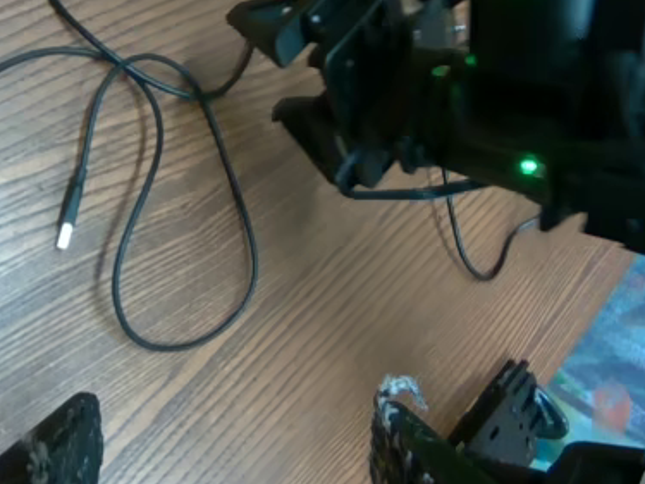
> What's the distance to the point at (621, 133) from the camera position?
0.225 metres
> What's the distance to the point at (105, 260) from the camera position?
0.339 metres
> What's the distance to the point at (466, 73) from the camera position?
0.263 metres
> What's the distance to the point at (61, 257) from the camera position?
0.322 metres
> What's the distance to the point at (296, 18) from the camera position?
0.287 metres
> What's the distance to the point at (559, 59) from the camera position?
0.225 metres
> Depth estimate for the point at (494, 247), please.
0.605 metres
